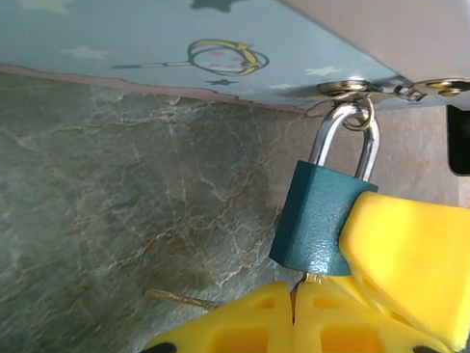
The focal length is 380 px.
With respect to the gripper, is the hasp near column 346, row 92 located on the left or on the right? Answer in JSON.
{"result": "right"}
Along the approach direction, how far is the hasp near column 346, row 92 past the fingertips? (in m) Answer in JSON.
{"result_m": 0.010}
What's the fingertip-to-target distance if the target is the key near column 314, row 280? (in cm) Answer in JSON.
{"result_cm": 0.8}
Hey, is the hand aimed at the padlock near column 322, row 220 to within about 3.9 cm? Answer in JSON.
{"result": true}
